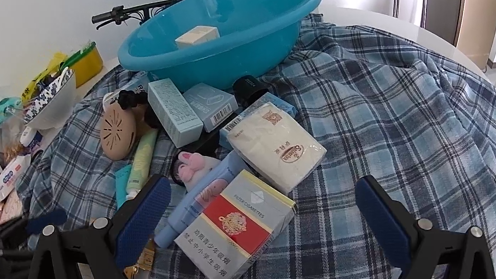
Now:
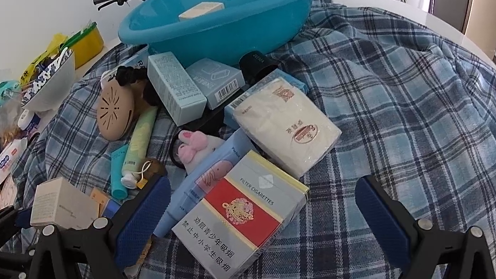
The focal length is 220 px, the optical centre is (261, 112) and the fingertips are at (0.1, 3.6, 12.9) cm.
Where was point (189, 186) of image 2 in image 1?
[189, 202]
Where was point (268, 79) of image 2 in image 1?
[259, 103]
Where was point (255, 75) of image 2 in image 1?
[248, 98]
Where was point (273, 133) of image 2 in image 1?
[263, 154]
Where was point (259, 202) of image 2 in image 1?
[251, 216]
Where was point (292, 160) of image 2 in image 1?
[280, 178]
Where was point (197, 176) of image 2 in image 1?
[196, 193]
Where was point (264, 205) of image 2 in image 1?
[256, 218]
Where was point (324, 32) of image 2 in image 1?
[312, 54]
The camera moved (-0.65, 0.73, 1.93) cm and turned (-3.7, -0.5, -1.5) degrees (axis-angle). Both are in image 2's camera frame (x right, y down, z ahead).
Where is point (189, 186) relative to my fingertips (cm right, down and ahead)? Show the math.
In image 1: (189, 202)
Lens distortion: too large to triangulate
Depth ≈ 15.6 cm
Right of the camera ≈ -5.5 cm
Down from the camera ≈ 5.6 cm
From the fingertips = (right, down, depth) − fingertips = (-5.5, 5.6, 15.6) − (0.1, 3.6, 12.9) = (-5.6, 2.0, 2.7) cm
Is that point where the fingertips would close? no
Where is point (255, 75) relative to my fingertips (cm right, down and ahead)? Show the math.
In image 1: (248, 98)
Lens distortion: small
With the camera's turn undone = (248, 98) rotated by (3.7, 0.5, 1.5) degrees = (250, 83)
Shift in y = 83 − 75 = 8 px, too small to triangulate
Depth ≈ 23.2 cm
Right of the camera = (x − centre x) × depth ÷ focal length = (255 − 261) × 23.2 ÷ 220 = -0.6 cm
Down from the camera = (y − centre y) × depth ÷ focal length = (75 − 112) × 23.2 ÷ 220 = -3.9 cm
From the fingertips = (right, down, depth) − fingertips = (-0.6, -3.9, 23.2) − (0.1, 3.6, 12.9) = (-0.7, -7.5, 10.3) cm
Is that point where the fingertips would close? no
